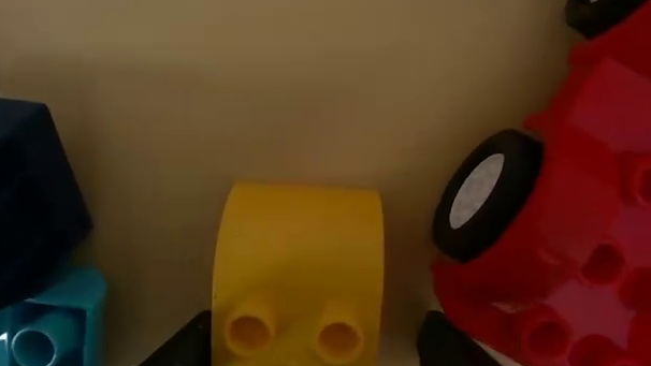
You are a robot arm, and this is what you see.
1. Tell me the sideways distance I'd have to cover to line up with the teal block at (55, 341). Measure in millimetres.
Estimate: 51 mm left.
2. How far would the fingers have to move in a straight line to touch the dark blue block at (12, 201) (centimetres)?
Looks like 7 cm.
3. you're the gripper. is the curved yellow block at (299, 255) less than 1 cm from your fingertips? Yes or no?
no
